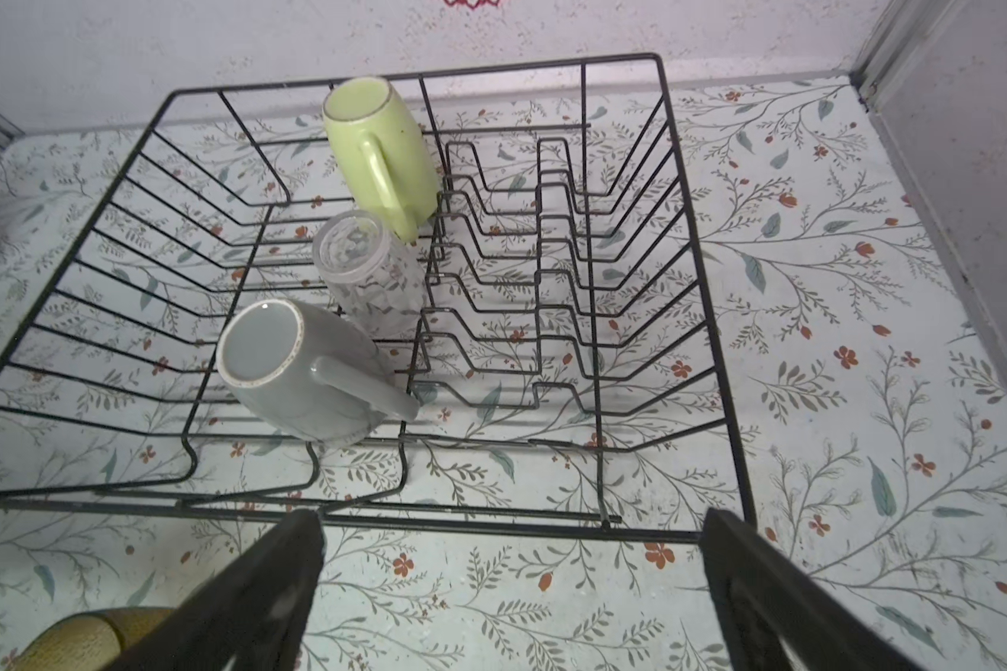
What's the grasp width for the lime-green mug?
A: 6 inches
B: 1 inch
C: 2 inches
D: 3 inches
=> D
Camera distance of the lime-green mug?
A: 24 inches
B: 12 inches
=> B
